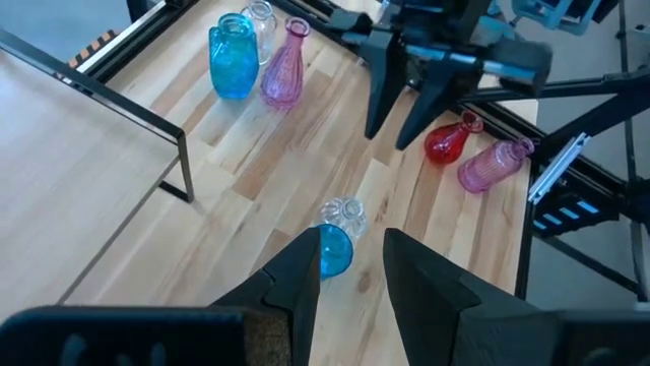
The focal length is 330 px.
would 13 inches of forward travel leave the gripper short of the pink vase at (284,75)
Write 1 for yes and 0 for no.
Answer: 1
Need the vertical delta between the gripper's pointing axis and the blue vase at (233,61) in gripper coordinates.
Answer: To line the gripper up with the blue vase at (233,61) in its own frame, it must move 2.5 inches up.
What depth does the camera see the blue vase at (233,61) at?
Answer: The depth of the blue vase at (233,61) is 17.9 inches.
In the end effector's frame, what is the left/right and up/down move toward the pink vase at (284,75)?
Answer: To line the gripper up with the pink vase at (284,75) in its own frame, it should move 3.0 inches left and 1.7 inches up.
